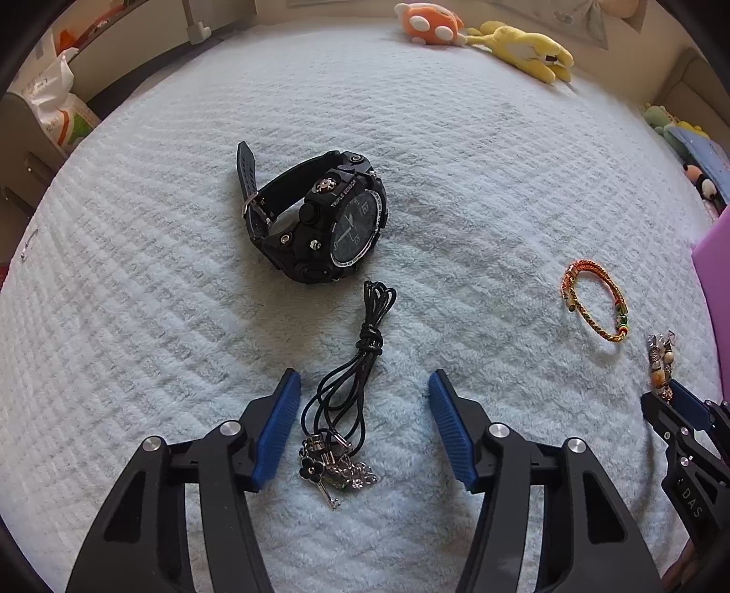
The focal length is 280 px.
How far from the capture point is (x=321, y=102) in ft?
0.682

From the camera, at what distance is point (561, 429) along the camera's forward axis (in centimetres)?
10.0

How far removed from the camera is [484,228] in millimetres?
145

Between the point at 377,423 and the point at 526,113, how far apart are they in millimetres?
345

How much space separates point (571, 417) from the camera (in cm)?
10.2

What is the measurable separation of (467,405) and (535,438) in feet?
0.166

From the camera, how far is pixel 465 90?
236 millimetres

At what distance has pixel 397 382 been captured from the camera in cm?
11.3

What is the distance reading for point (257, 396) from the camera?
10.9 centimetres

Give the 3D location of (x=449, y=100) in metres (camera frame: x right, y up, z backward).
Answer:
(0.084, 0.207, -0.218)

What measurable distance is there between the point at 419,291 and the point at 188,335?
116 mm

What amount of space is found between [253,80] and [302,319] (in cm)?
33.7

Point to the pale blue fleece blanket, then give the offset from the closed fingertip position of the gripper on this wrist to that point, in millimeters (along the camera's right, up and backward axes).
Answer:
(136, 297), offset (-138, 40, 4)

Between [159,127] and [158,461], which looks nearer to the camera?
[158,461]

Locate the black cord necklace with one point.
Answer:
(353,378)

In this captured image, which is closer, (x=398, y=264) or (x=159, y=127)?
(x=398, y=264)

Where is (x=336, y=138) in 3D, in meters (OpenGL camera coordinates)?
(-0.022, 0.122, -0.179)

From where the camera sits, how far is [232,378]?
4.41 inches

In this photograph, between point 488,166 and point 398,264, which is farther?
point 488,166
